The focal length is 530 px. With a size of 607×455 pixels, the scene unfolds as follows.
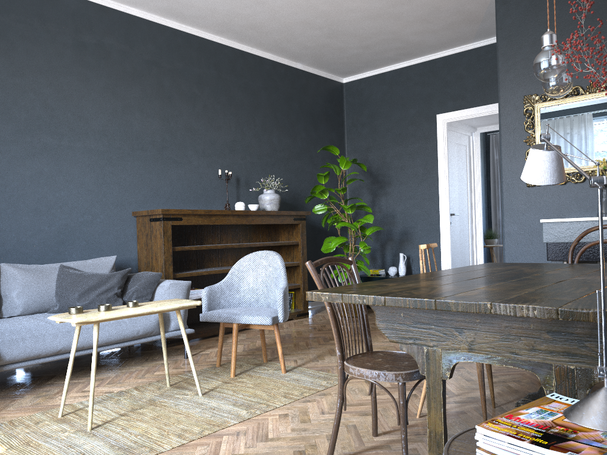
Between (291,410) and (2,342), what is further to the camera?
(2,342)

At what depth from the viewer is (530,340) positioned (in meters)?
1.47

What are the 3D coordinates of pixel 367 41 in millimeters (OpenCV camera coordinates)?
(693, -2119, 5718)

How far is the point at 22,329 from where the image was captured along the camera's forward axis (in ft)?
10.4

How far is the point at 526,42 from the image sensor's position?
4.44 m

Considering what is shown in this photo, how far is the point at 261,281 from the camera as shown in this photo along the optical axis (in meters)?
3.78

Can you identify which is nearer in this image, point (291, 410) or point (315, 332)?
point (291, 410)

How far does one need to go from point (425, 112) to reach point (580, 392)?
5.32 meters

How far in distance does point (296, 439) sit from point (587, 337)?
1411mm

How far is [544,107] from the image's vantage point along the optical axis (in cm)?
434

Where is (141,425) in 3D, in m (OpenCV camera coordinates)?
(-0.80, 0.93, 2.59)

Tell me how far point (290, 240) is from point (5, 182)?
2.93 meters

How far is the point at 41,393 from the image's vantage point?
3.22 metres

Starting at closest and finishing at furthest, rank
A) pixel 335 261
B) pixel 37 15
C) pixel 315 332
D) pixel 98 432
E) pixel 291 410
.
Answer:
1. pixel 335 261
2. pixel 98 432
3. pixel 291 410
4. pixel 37 15
5. pixel 315 332

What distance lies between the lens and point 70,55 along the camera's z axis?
4.29 m

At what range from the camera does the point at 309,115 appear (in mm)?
6557

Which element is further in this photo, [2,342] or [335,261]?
[2,342]

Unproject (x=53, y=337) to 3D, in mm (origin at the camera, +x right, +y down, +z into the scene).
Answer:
(-1532, 621, 3215)

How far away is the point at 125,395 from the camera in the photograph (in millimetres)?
3102

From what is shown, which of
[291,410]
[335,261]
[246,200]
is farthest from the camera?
[246,200]

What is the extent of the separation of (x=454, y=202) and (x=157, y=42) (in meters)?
3.82

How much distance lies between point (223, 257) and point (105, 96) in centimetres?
189

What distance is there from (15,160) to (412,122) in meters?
4.38
